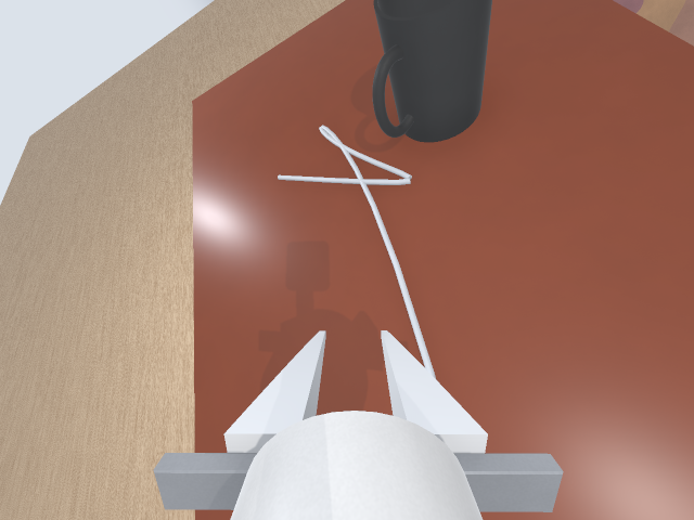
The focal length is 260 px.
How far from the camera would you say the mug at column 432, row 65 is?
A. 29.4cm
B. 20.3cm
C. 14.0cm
B
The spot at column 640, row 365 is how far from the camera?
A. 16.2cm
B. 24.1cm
A
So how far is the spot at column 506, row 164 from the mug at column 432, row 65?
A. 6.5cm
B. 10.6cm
B
